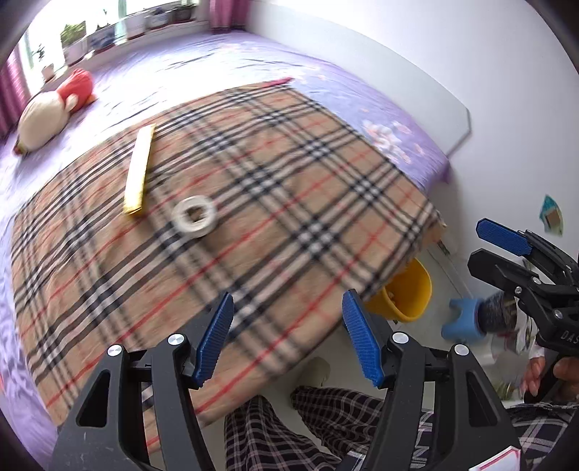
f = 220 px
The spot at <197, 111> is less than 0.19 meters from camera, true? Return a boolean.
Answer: False
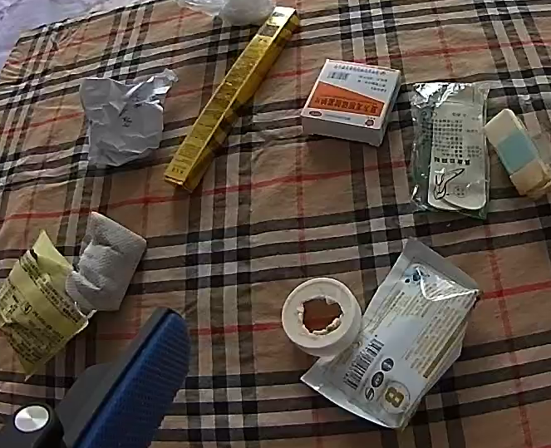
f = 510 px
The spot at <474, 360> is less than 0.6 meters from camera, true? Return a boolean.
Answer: True
